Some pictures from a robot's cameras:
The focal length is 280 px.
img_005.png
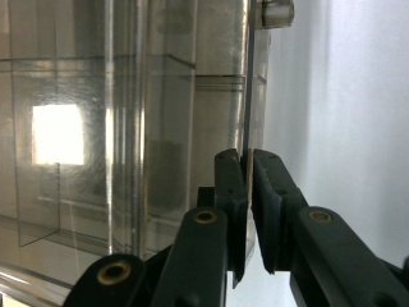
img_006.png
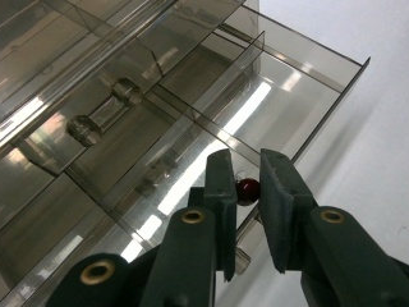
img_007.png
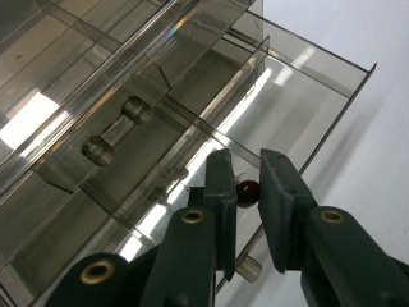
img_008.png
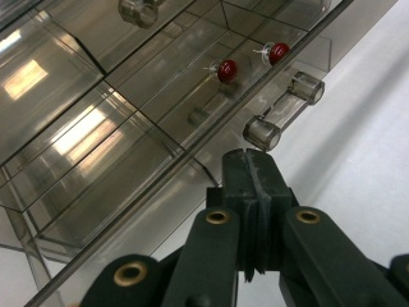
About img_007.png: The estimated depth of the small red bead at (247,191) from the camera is 9.5 cm.
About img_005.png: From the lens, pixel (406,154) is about 13.0 cm away.
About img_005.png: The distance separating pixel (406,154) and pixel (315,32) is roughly 7.8 cm.
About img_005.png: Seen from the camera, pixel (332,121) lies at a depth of 14.3 cm.
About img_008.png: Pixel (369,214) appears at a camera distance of 12.2 cm.
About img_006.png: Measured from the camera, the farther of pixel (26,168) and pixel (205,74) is pixel (205,74).
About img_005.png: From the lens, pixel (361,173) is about 13.9 cm away.
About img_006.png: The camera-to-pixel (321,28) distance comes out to 24.3 cm.
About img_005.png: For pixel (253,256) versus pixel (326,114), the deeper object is pixel (253,256).
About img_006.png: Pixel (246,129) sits 20.8 cm from the camera.
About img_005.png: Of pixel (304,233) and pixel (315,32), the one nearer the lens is pixel (304,233).
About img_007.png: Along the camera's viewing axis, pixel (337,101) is 20.6 cm out.
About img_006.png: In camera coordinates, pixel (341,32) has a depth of 23.6 cm.
